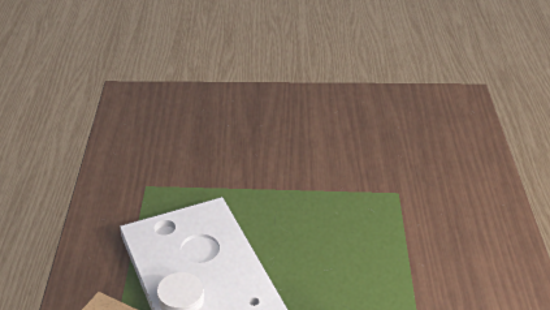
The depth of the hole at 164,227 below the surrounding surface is 10 mm.
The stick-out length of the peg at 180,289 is 15 mm.
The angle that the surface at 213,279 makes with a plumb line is 90 deg.
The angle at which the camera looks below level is 40 deg.
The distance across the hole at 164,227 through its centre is 23 mm.
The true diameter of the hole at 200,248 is 41 mm.
